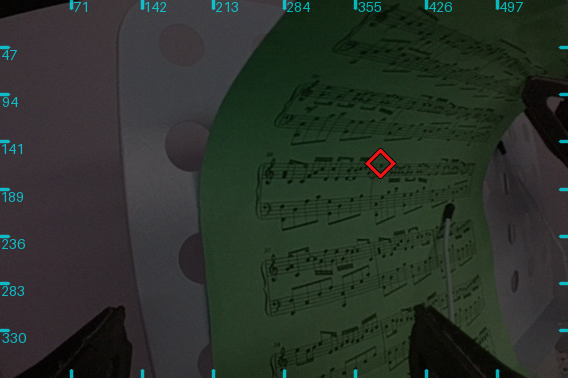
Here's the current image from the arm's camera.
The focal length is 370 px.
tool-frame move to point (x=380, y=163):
5.4cm right / 0.5cm up / 9.0cm forward
